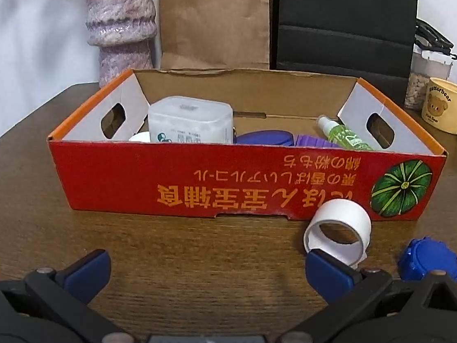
Going to the white jar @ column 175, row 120 after the yellow mug, would the gripper head right or left?
=> left
If you crop this photo from the top edge downward, is the yellow mug the last of the two to be cut away, compared with the white tape roll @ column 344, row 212?
=> no
Relative to the vase, is the camera's pointing error a rightward one?
=> yes
Moving straight from the camera at a steady speed, which of the vase or the white jar would be reached later?
=> the vase
If a curtain were drawn across the photo starting from the left edge, would the yellow mug be hidden before the centre is?
=> no
If you're looking at the vase in the image and want to look at the white tape roll next, which way do you shift your gaze, left or right?
=> right
